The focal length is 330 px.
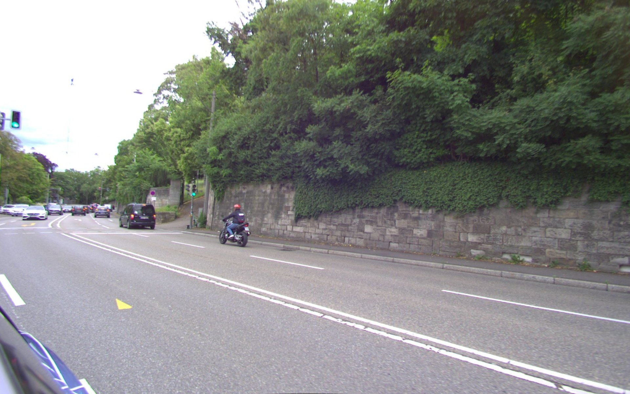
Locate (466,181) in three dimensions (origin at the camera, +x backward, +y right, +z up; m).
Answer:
(-10.32, 4.94, 0.43)

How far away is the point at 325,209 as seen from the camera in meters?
14.4

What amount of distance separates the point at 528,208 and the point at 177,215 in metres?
28.4

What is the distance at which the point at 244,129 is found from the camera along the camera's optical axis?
16.8m

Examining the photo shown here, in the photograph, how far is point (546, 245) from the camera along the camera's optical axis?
8.93 m

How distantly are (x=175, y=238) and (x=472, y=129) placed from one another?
42.5 ft

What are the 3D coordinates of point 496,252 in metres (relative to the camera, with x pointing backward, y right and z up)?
(-9.66, 5.51, -1.64)

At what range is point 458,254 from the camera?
10.1 meters

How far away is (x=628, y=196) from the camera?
7898 millimetres

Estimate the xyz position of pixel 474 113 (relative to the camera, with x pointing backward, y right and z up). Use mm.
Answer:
(-9395, 4732, 2300)

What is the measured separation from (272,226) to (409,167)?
801 cm

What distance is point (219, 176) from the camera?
2096cm

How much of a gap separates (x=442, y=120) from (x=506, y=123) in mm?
2076

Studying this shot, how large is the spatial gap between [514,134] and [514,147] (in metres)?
0.48

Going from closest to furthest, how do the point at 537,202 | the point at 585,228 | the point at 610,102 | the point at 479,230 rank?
the point at 610,102 → the point at 585,228 → the point at 537,202 → the point at 479,230

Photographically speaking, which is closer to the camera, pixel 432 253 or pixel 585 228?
pixel 585 228

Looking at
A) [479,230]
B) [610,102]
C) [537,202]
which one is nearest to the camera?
[610,102]

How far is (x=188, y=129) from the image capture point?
106ft

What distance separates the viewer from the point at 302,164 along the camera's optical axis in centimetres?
1518

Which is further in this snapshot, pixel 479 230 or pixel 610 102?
pixel 479 230

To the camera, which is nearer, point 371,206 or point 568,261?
point 568,261

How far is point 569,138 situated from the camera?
365 inches

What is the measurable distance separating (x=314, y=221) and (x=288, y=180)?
274cm
